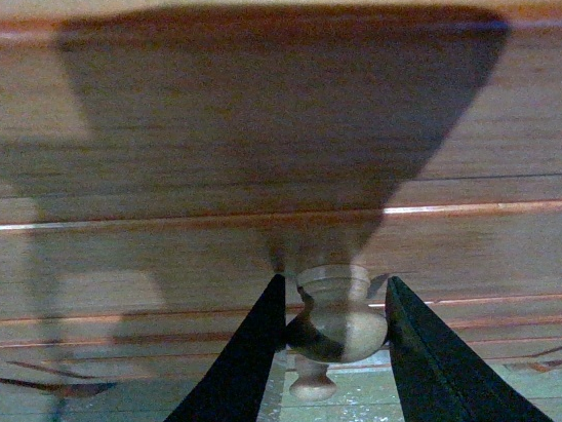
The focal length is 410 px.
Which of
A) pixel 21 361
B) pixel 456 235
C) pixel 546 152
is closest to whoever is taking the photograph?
pixel 546 152

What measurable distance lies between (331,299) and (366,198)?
0.104ft

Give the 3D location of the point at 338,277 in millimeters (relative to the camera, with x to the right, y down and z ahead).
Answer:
(13, 15, 93)

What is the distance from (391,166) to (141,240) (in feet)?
0.160

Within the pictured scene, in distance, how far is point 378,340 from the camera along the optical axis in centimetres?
9.2

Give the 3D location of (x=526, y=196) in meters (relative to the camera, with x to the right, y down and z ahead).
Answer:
(0.043, -0.003, 0.070)

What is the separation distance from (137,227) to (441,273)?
7.2 cm

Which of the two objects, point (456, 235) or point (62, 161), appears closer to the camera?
point (62, 161)

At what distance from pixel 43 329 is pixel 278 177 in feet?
0.404

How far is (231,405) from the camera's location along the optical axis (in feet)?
0.212

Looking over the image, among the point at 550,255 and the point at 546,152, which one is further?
the point at 550,255

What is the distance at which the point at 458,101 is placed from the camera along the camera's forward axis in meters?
0.051

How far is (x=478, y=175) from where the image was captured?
2.52 inches

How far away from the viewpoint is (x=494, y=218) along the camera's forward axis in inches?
3.00

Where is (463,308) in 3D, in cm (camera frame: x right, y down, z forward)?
(6.2, 3.3, 13.7)

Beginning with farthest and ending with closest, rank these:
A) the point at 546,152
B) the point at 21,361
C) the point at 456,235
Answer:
the point at 21,361
the point at 456,235
the point at 546,152

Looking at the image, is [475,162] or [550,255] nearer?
[475,162]

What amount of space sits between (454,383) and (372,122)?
4.4 centimetres

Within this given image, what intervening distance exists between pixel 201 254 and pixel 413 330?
45mm

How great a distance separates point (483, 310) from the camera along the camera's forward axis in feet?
0.463

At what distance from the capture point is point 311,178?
63mm

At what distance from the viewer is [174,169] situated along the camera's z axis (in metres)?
0.061

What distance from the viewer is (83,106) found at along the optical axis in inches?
2.04
